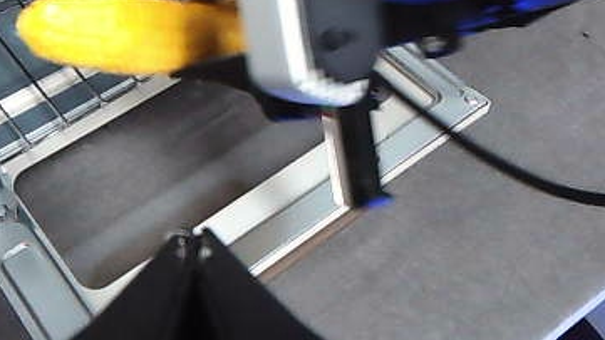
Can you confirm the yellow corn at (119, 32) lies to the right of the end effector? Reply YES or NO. NO
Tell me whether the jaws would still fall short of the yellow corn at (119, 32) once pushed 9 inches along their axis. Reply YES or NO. NO
